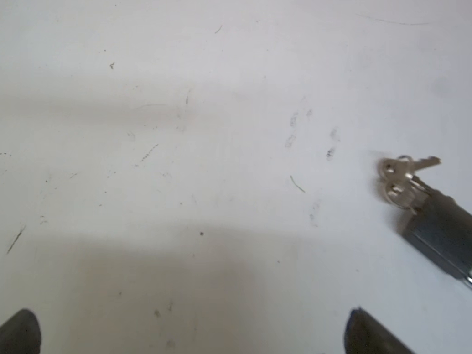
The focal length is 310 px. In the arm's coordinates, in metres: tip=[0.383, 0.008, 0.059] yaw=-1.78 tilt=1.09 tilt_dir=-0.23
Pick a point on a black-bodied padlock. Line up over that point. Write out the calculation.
Black-bodied padlock: pixel (446, 237)
Spot straight below the gripper: (188, 347)
Error right in the picture ≈ 0.124 m
Error up in the picture ≈ 0.041 m
Picture right, in the arm's axes = (cos(yaw), sin(yaw)) = (cos(-1.78), sin(-1.78)) = (-0.208, -0.978)
Picture up, in the arm's axes = (-sin(yaw), cos(yaw)) = (0.978, -0.208)
Move = error right * picture right + error up * picture up = 0.124 * (-0.208, -0.978) + 0.041 * (0.978, -0.208) = (0.014, -0.130) m
New position = tip + move = (0.383, 0.008) + (0.014, -0.130) = (0.397, -0.122) m
Length of the move = sqrt(0.014^2 + (-0.130)^2) = 0.131 m
Lined up before moving (within 0.02 m)? 0.131 >= 0.02, so no
